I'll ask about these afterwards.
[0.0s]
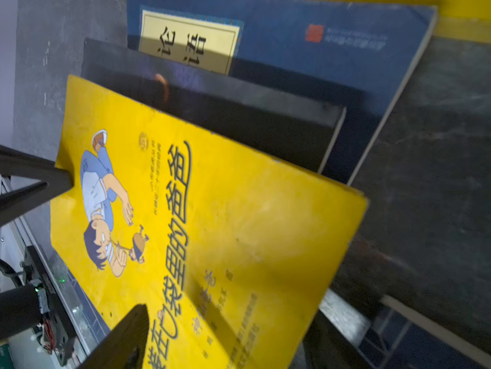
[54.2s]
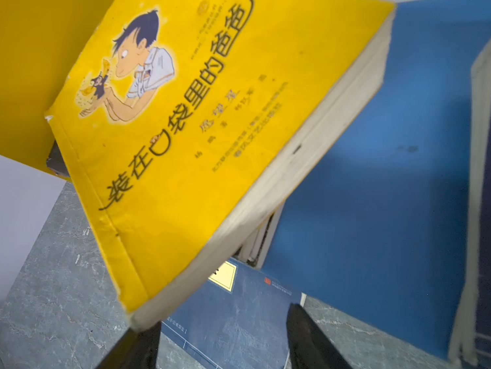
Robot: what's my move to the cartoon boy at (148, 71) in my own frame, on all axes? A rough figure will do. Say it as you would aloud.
left by two inches, up by three inches and forward by four inches
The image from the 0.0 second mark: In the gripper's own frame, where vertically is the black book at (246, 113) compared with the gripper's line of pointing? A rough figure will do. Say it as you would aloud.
up by three inches
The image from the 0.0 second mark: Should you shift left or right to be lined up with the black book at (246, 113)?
right
